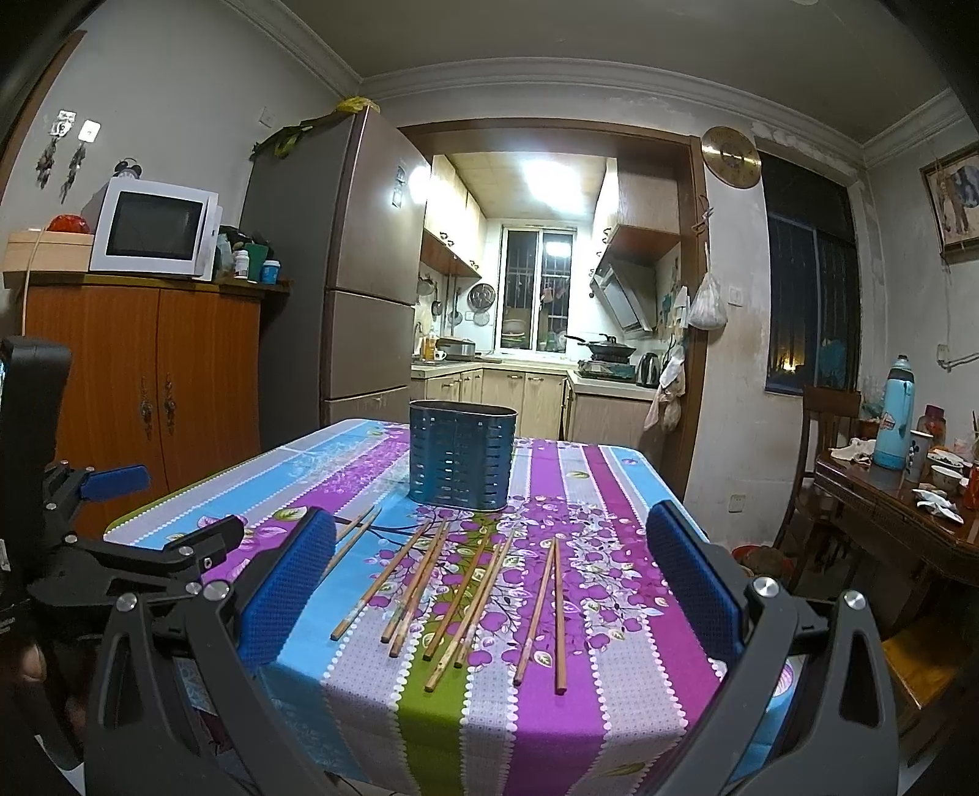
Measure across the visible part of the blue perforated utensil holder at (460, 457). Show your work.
True size ~ 14.3 cm
Opposite edges: (410, 450), (511, 460)
Size in pixels = sqrt((511 - 410)**2 + (460 - 450)**2) = 101 px
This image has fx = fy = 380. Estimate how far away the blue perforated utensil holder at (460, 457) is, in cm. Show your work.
Depth = focal length * true size / size in pixels = 380 * 14.3 / 101 = 53.8 cm
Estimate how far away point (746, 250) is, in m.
1.380
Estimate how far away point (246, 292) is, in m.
0.955
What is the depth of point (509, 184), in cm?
277.9
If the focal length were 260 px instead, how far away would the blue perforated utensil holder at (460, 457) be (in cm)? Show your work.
Depth = focal length * true size / size in pixels = 260 * 14.3 / 101 = 36.8 cm
